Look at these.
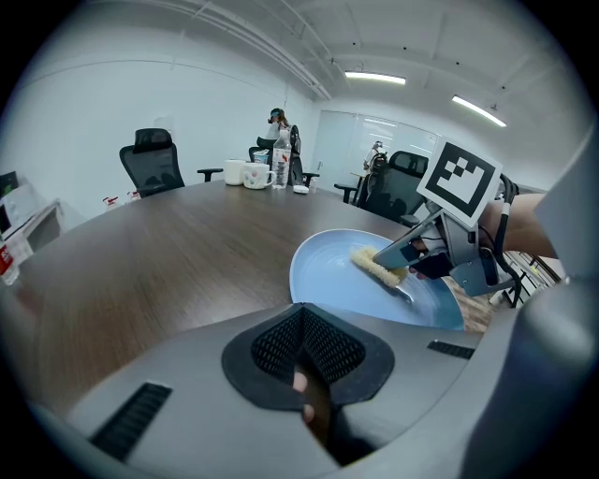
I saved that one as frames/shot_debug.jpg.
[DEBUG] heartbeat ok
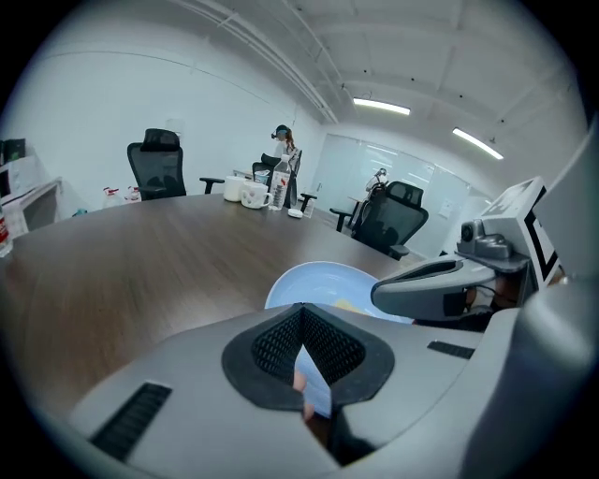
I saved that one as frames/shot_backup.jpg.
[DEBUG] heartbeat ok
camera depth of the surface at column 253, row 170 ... 63.0 inches
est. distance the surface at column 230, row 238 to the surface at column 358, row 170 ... 191.3 inches
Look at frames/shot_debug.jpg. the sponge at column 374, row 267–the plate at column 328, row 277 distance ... 3.0 inches
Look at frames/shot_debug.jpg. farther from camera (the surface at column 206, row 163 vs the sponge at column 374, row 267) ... the surface at column 206, row 163
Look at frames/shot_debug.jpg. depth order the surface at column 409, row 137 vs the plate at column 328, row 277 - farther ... the surface at column 409, row 137
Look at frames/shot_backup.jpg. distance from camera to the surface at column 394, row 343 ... 1.8 inches
